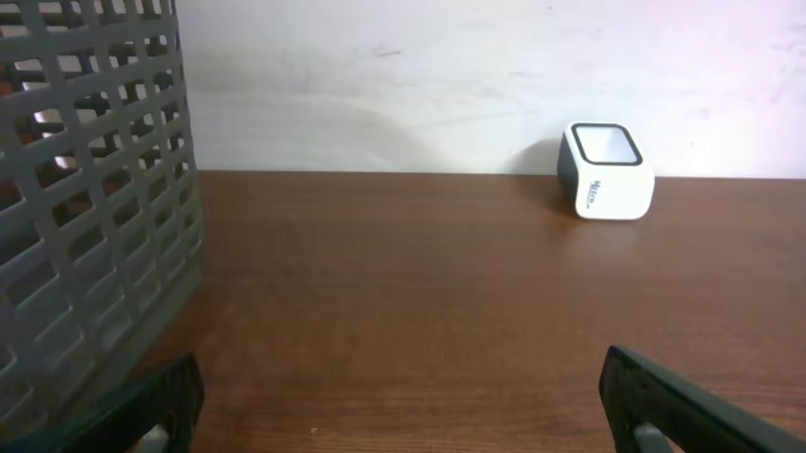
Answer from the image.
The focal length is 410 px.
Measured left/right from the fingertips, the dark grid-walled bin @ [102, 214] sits 17.7cm to the left.
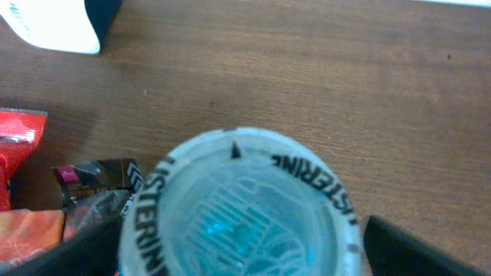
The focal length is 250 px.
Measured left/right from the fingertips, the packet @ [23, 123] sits 17.9cm to the left.
